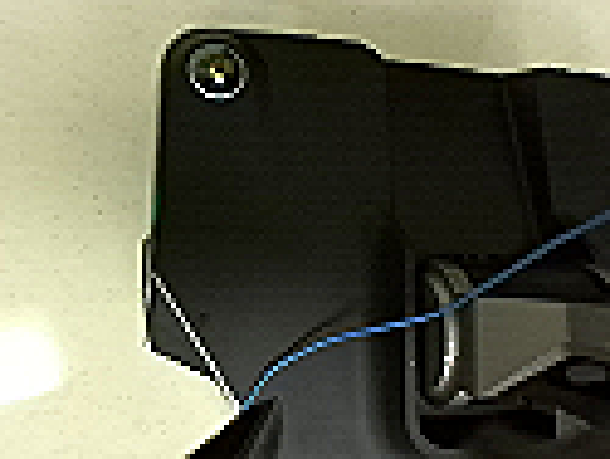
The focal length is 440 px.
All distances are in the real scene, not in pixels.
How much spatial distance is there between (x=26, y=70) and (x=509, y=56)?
82.5 centimetres

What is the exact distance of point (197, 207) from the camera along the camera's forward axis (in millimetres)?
429

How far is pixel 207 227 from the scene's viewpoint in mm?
426

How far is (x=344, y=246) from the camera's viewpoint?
1.406ft

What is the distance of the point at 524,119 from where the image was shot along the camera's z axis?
51.6cm

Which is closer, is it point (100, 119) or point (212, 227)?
point (212, 227)

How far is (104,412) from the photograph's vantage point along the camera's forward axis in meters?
0.668

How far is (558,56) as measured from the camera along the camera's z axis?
33.60 inches

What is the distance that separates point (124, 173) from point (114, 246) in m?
0.111

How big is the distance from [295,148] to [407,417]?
27.1 cm

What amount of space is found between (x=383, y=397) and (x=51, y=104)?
633 mm

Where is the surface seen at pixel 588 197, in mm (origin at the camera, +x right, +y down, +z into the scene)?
(326, -37, 485)

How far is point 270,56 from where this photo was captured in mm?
462

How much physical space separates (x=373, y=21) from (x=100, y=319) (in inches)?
26.19

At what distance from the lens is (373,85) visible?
46.9cm

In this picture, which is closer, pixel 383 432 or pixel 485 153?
pixel 383 432

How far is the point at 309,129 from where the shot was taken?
1.489ft

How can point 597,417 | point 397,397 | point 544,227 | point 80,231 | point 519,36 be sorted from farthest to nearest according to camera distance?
point 519,36, point 80,231, point 544,227, point 397,397, point 597,417

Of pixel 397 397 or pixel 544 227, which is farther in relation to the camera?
pixel 544 227

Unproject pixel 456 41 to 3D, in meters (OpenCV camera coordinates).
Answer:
(0.286, -0.355, 0.817)

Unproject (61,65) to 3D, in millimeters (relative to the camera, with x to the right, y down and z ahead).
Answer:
(-363, -246, 704)

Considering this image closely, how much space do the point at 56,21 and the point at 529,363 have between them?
0.785 m

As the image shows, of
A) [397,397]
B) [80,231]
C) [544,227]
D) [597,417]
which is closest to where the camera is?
[597,417]
